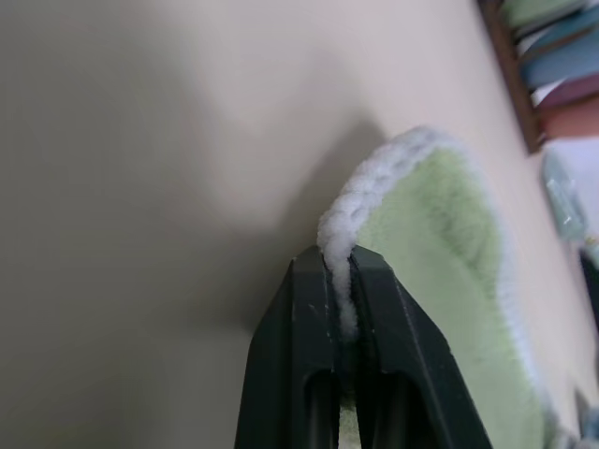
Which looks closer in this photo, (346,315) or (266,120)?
(346,315)

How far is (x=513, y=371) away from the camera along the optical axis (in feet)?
0.608

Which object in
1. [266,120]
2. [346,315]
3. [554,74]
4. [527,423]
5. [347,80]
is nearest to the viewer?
[346,315]

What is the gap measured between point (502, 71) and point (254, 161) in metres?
0.456

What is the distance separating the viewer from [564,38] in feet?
1.304

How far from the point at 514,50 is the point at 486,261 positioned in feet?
1.269

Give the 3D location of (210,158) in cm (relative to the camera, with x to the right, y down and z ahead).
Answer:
(-2.0, -1.5, 8.4)

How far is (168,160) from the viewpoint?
0.077 m

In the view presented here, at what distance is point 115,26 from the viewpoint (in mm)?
73

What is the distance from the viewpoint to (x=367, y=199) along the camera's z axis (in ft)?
0.322

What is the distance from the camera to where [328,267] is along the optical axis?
0.082 meters

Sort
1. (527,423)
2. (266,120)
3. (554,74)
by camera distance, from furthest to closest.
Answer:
1. (554,74)
2. (527,423)
3. (266,120)

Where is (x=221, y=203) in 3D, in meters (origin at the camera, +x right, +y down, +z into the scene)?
(-0.018, -0.005, 0.085)

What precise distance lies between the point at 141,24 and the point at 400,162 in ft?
0.250

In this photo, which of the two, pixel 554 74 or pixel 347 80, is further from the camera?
pixel 554 74

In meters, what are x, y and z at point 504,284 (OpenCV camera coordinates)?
(0.095, 0.027, 0.170)

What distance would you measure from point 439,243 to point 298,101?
0.254 feet

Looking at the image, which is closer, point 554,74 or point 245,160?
point 245,160

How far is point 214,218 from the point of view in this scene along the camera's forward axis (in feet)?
0.271

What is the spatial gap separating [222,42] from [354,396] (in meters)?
0.086

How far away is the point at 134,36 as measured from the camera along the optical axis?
0.246 feet

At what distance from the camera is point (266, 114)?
0.099 meters

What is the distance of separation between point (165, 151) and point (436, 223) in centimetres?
10.3
